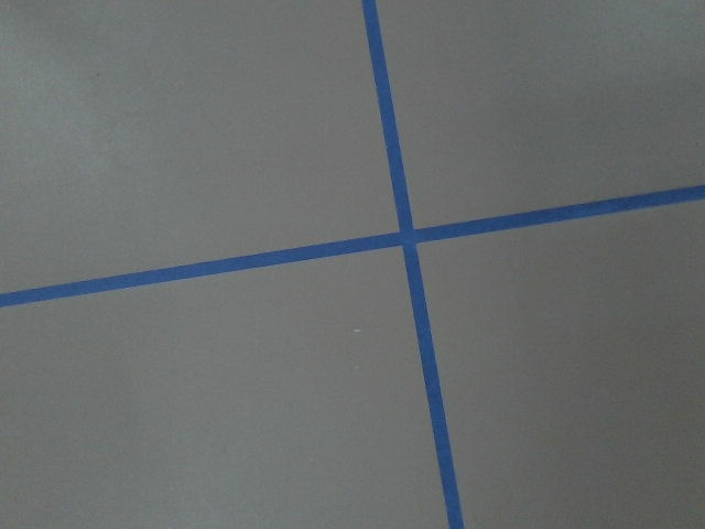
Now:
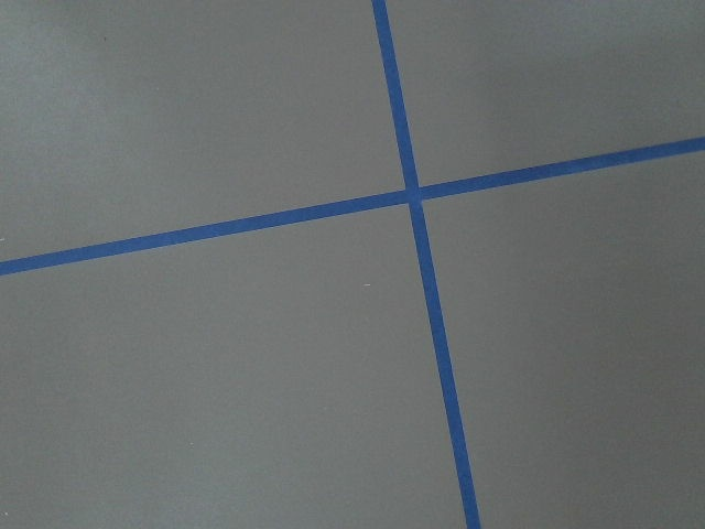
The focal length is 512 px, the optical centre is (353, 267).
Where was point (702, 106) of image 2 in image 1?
out of view
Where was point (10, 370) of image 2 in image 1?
out of view
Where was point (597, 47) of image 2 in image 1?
[607, 84]
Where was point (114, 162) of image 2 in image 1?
[102, 198]
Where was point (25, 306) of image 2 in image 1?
[10, 343]
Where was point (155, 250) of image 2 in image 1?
[141, 289]
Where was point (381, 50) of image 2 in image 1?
[377, 86]
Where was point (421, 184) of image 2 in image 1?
[416, 226]
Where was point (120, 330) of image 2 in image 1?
[103, 370]
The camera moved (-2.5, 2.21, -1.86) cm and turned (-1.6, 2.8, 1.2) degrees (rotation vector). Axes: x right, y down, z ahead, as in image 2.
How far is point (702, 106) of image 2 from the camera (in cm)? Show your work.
In image 1: out of view, so can't triangulate
Depth by eye ≈ 37.9 cm
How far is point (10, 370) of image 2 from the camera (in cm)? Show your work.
In image 1: out of view, so can't triangulate
Depth by eye ≈ 39.2 cm
